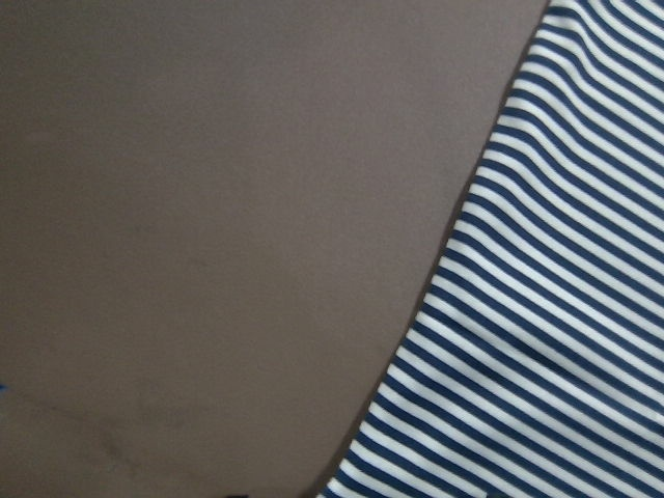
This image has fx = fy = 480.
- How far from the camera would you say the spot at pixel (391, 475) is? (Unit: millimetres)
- ~151 millimetres.
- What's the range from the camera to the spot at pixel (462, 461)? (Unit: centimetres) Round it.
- ~15 centimetres.
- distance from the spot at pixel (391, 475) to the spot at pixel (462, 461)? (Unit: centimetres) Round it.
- ~2 centimetres.
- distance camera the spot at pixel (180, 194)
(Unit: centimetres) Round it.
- ~15 centimetres.
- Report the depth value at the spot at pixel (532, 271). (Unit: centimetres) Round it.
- ~16 centimetres.
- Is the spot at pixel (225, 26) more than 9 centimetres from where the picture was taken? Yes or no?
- Yes.
